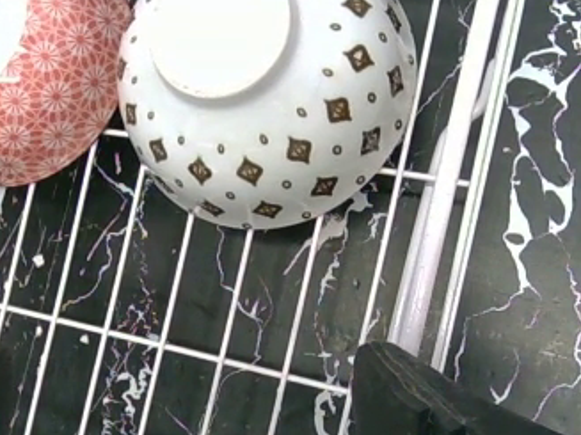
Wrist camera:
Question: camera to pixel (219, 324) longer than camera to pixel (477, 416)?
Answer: Yep.

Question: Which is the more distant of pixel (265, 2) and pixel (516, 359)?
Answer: Pixel (516, 359).

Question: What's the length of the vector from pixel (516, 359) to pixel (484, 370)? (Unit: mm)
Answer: 13mm.

